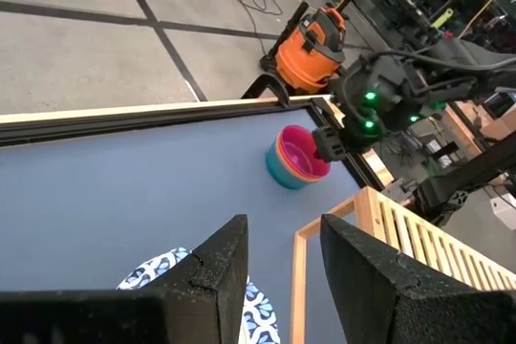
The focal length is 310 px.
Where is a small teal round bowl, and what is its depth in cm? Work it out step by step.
Pixel: (283, 176)
Edges: (267, 151), (296, 189)
Size in the image = sqrt((296 - 267)^2 + (189 - 151)^2) = 48 px
Real size: about 9.2 cm
Depth = focal length * real size / size in the image = 310 * 9.2 / 48 = 59.4 cm
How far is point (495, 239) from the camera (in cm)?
311.6
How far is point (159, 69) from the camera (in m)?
1.918
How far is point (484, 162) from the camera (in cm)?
57.0
